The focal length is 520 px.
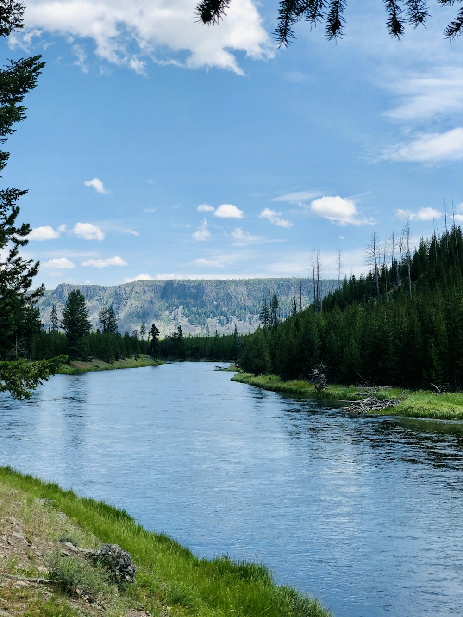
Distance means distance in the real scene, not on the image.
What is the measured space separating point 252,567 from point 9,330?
2359 cm

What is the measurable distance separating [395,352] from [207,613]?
5731cm

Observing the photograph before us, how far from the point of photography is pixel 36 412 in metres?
48.4

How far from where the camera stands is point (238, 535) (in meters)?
17.1

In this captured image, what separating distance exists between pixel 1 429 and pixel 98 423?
7.31 m

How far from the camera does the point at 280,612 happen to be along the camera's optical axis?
34.4ft

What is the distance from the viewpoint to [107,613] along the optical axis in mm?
8289

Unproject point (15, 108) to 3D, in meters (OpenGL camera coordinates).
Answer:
(-7.54, 6.96, -18.22)

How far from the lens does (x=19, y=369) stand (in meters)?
17.8

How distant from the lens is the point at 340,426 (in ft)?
133

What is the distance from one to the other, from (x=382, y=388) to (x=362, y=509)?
42750mm

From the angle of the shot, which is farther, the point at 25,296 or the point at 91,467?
the point at 91,467

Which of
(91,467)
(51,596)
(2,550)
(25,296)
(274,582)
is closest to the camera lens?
(51,596)

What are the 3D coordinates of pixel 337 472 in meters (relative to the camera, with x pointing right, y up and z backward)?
(5.28, -8.17, -26.00)

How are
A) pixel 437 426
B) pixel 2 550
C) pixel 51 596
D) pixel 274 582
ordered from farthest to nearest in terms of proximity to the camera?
pixel 437 426, pixel 274 582, pixel 2 550, pixel 51 596

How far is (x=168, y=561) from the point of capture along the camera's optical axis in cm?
1227

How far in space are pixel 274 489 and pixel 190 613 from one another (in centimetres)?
1371

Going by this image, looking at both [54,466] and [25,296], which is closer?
[25,296]

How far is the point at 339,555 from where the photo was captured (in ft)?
50.8

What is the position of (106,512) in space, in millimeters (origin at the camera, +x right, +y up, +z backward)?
(-4057, -6599, -16953)

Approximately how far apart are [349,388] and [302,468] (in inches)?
1592

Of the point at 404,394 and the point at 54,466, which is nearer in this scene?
the point at 54,466

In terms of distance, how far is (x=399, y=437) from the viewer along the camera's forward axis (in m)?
36.0
